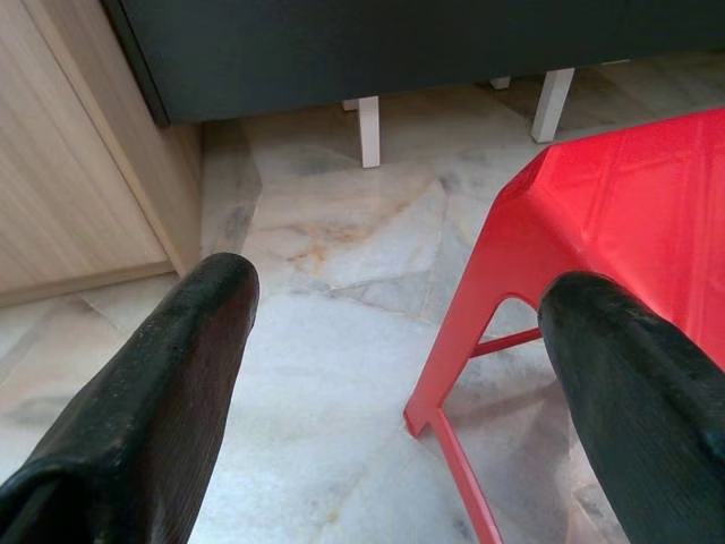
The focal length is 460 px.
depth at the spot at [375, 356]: 72.3 centimetres
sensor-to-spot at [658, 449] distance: 6.3 centimetres
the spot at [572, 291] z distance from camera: 9.1 centimetres
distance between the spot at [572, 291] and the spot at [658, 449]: 3.5 centimetres
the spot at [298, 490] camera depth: 59.9 centimetres
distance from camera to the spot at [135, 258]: 72.0 centimetres
